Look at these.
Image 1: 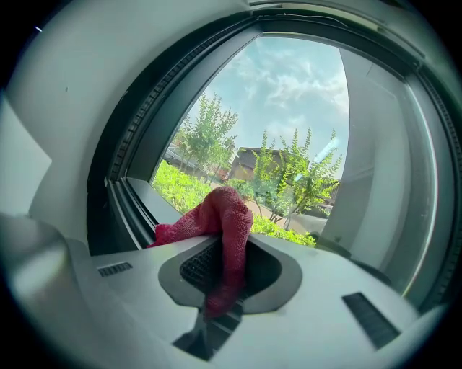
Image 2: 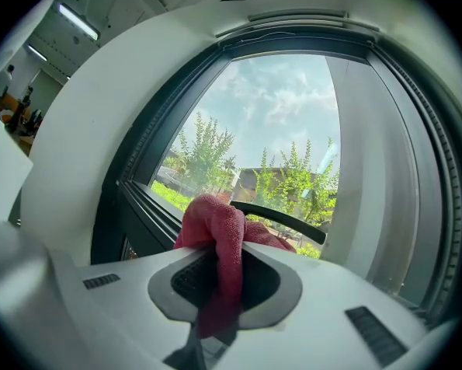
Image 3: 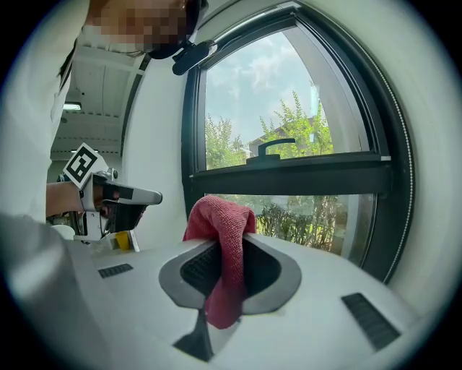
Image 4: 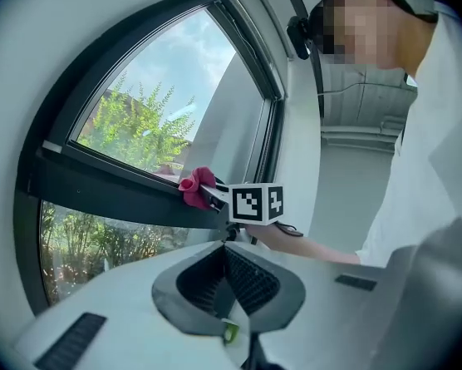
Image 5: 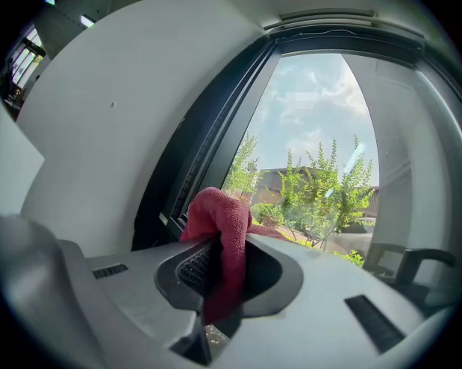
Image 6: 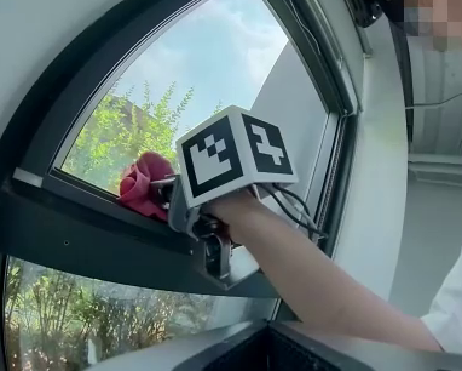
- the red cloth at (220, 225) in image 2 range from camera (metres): 0.089
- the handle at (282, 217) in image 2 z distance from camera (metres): 0.128
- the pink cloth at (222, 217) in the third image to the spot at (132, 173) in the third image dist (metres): 0.425
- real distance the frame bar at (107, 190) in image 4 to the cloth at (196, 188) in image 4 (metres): 0.179
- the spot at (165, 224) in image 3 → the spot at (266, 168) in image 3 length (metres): 0.459
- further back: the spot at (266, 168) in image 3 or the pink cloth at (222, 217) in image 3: spot at (266, 168) in image 3
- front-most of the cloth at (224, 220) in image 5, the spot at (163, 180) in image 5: cloth at (224, 220) in image 5
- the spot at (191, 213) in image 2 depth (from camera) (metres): 0.104
